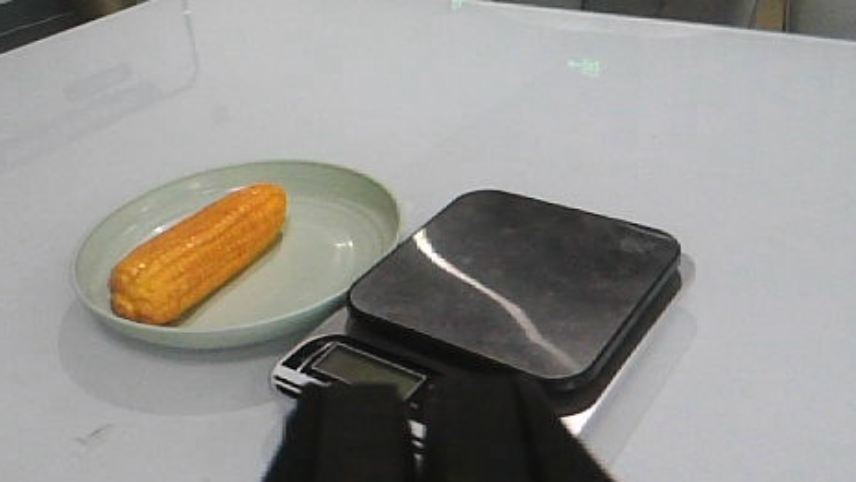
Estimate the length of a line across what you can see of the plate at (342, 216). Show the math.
Actual size: about 19.2 cm
Edge pixels: (77, 287), (399, 222)
Size in pixels = sqrt((399 - 77)^2 + (287 - 222)^2) = 328 px
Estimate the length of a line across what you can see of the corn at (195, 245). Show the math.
Actual size: about 4.4 cm
Edge pixels: (179, 222), (222, 284)
Size in pixels = sqrt((222 - 179)^2 + (284 - 222)^2) = 75 px
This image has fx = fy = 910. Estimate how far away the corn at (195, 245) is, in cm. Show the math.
Depth = focal length * actual size / size in pixels = 910 * 4.4 / 75 = 53.4 cm
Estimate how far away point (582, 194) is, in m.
0.61
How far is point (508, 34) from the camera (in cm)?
91.7
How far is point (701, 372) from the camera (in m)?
0.45
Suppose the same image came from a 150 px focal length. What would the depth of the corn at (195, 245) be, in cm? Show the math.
Depth = focal length * actual size / size in pixels = 150 * 4.4 / 75 = 8.8 cm
